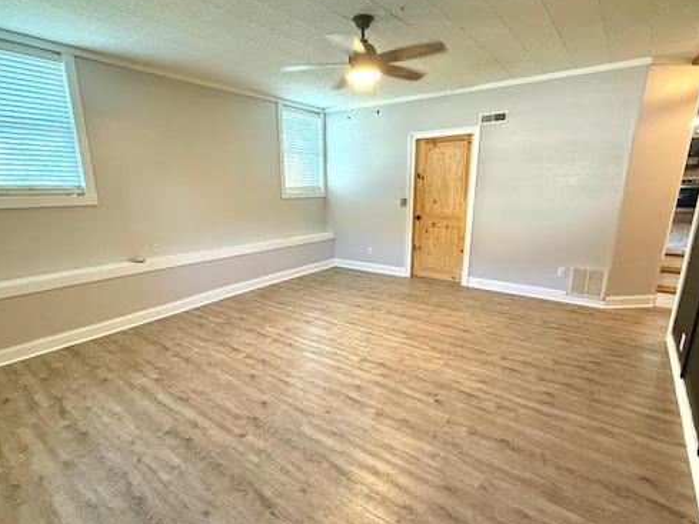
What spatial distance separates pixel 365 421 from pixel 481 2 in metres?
2.91

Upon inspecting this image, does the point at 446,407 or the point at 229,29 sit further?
the point at 229,29

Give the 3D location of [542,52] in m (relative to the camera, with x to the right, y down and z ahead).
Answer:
(1.81, -1.97, 3.49)

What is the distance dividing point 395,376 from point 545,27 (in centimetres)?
301

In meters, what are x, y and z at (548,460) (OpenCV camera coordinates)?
(1.07, 1.08, 1.89)

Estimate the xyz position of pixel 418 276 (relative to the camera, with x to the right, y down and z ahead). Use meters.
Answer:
(1.10, 0.25, 5.73)

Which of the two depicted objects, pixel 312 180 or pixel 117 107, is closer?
pixel 117 107

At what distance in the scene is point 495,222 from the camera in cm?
482

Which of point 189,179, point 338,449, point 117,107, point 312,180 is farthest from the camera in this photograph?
point 312,180

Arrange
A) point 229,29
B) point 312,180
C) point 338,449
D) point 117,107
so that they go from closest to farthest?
point 338,449
point 229,29
point 117,107
point 312,180

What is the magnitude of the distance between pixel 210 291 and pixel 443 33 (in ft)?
12.4

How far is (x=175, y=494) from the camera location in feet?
5.34

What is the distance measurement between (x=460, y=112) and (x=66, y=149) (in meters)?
4.54

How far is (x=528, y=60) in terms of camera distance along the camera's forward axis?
12.2ft

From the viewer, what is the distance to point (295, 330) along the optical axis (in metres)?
3.60

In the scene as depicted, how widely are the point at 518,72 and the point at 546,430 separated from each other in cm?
376

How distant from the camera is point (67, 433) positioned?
80.0 inches

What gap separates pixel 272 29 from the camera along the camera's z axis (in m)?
2.83

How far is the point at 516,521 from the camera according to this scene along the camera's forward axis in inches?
60.0

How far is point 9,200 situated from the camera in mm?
2898

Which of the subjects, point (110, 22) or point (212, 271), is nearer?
point (110, 22)

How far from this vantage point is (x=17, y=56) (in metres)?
2.93

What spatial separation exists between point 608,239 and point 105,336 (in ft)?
18.3
